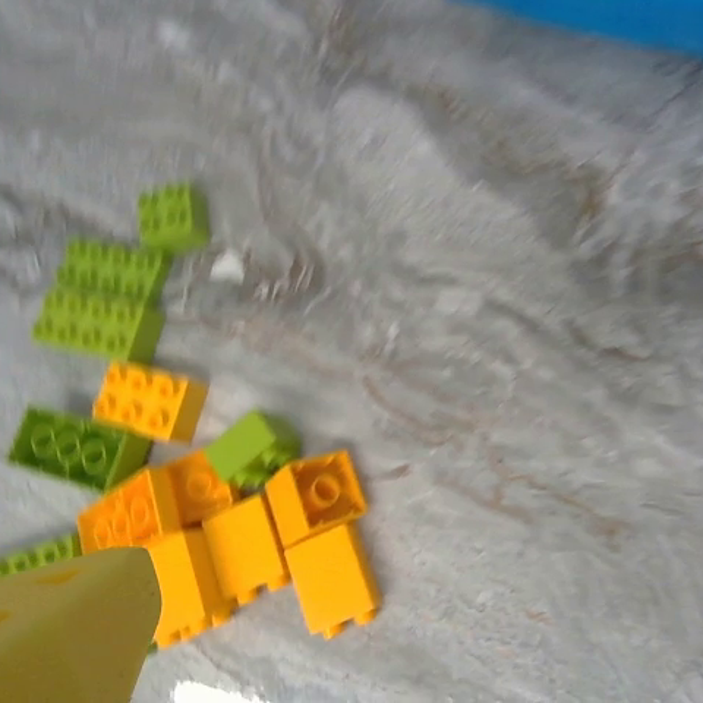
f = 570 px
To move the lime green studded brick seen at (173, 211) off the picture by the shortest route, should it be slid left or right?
Left

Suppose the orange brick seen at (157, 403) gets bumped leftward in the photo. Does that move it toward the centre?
No

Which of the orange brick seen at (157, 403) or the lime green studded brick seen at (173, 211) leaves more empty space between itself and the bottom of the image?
The lime green studded brick

